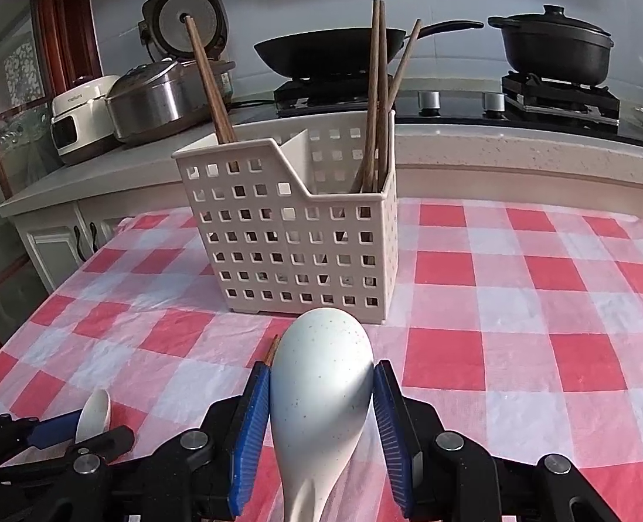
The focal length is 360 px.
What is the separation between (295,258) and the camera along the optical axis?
26.3cm

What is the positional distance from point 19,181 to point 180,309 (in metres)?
1.369

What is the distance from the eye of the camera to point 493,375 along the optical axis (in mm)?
215

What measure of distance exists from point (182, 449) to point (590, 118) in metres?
0.740

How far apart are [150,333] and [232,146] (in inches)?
7.48

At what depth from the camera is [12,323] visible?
92.0 centimetres

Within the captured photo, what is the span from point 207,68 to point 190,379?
0.831 ft

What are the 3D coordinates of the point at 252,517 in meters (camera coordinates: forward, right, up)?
(0.156, -0.037, -0.136)

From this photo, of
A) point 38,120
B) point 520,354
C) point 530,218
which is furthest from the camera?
point 38,120

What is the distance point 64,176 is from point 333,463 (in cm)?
98.2

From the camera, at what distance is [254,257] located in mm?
275

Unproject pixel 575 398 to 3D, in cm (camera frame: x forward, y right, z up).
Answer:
(18.2, 16.8, -8.7)

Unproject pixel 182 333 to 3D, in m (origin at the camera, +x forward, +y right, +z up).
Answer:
(0.298, -0.123, -0.062)

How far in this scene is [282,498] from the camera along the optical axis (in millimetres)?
165

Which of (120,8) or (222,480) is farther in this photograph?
(120,8)

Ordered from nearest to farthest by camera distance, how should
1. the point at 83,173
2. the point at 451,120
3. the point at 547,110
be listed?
1. the point at 451,120
2. the point at 547,110
3. the point at 83,173

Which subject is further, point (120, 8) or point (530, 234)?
point (120, 8)

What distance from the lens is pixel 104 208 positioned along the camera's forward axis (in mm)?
638

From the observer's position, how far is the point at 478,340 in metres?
0.245

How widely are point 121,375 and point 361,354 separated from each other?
0.782 ft

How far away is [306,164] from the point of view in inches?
11.19

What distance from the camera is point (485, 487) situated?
58 mm
